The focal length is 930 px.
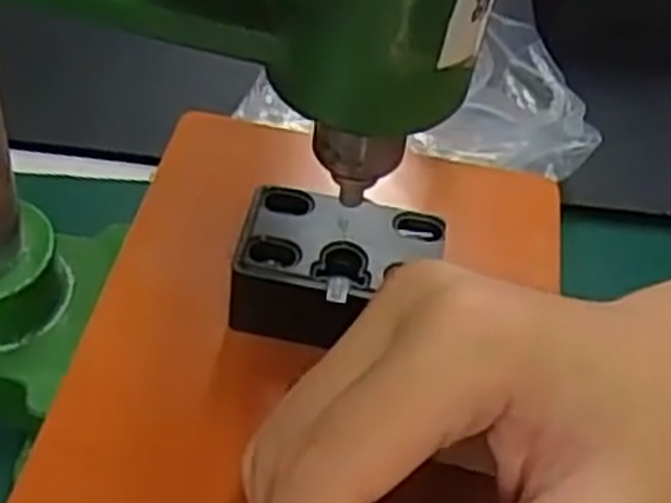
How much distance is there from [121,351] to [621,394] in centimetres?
13.4

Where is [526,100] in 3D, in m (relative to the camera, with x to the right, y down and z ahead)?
(0.081, -0.064, 0.397)

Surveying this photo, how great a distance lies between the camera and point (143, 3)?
18.4 centimetres

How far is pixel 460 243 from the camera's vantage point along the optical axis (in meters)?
0.32

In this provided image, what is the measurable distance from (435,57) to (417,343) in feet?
0.18

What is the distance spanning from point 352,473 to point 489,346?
0.113 ft

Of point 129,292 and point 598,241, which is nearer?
point 129,292

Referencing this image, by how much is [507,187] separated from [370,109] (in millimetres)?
145

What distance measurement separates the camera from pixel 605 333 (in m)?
0.20

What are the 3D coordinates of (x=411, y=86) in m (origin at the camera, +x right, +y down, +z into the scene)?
(0.015, -0.032, 0.182)

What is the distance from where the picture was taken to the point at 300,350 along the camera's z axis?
260 millimetres

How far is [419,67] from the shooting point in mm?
179

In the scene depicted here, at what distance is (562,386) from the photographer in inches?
7.02

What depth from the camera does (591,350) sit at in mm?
186

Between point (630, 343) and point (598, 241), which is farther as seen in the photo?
point (598, 241)

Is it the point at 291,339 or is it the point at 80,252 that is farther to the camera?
the point at 80,252

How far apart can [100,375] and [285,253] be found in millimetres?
60

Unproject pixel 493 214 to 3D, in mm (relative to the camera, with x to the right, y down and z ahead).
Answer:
(54, -13, 321)

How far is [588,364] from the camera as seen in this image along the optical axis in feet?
0.60

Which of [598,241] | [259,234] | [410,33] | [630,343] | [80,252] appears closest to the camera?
[410,33]

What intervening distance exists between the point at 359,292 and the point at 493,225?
0.09 m

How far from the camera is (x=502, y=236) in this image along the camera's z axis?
0.32 meters

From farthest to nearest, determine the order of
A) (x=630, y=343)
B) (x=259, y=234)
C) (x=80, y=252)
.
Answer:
(x=80, y=252)
(x=259, y=234)
(x=630, y=343)
